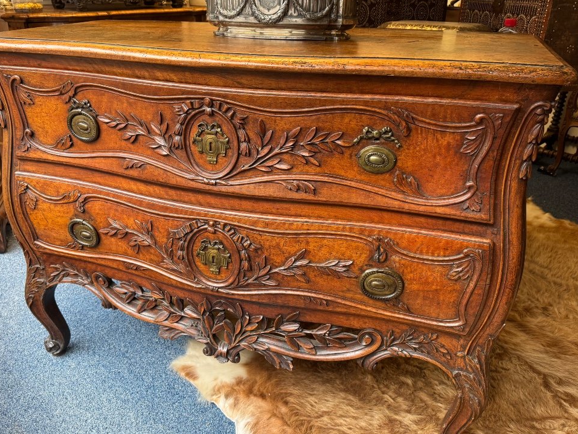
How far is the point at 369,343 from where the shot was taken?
125 cm

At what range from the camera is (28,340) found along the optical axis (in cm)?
176

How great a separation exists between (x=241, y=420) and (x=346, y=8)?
117 cm

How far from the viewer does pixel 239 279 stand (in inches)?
48.7

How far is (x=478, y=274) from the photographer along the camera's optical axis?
1.07m

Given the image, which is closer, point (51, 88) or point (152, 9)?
point (51, 88)

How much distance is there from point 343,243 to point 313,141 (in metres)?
0.25

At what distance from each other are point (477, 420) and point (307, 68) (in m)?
1.16

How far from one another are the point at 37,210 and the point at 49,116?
0.92ft

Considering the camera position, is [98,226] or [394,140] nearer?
[394,140]

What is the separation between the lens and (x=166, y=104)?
1092 millimetres

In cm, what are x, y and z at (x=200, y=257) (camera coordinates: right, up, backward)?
(-22, -10, -124)

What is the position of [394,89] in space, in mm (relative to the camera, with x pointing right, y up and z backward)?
(199, 244, -954)

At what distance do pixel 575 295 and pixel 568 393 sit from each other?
632 millimetres

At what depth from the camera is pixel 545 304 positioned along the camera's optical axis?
2.06m

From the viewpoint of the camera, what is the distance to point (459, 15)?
373cm

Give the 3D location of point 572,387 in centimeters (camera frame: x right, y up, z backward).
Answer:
(90, -54, -165)

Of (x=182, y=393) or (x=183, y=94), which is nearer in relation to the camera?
(x=183, y=94)

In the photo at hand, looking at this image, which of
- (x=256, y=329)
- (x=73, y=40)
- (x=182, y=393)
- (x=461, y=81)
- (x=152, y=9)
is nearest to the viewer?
(x=461, y=81)

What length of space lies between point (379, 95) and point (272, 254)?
44 cm

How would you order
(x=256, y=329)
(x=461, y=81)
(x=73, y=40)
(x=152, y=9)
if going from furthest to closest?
1. (x=152, y=9)
2. (x=256, y=329)
3. (x=73, y=40)
4. (x=461, y=81)

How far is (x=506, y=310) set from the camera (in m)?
1.10

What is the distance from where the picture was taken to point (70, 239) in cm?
137
